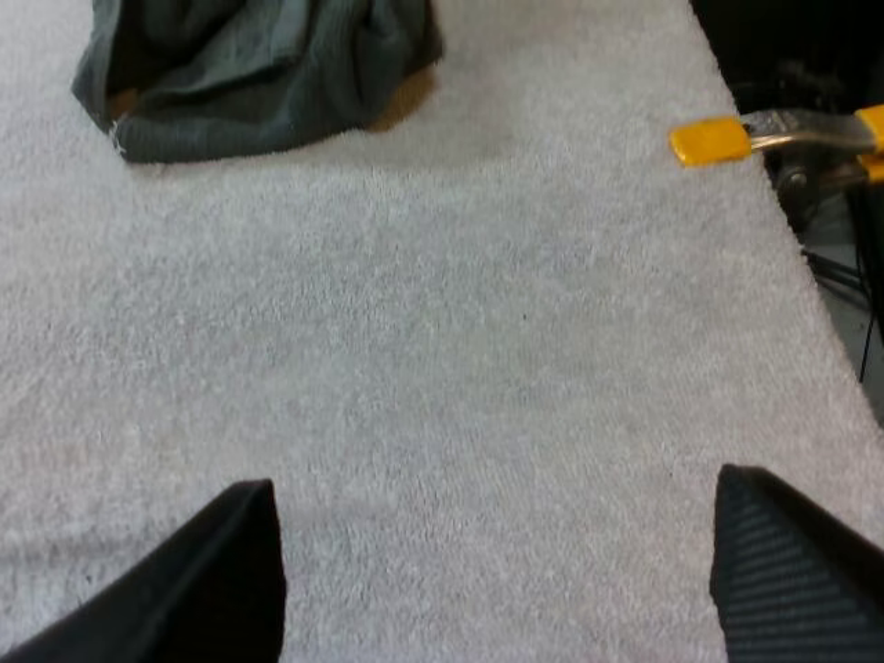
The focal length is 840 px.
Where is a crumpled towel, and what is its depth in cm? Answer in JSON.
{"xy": [249, 69], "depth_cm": 41.2}
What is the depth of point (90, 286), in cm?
39.2
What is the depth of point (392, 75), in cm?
41.3
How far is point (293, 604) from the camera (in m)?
0.281
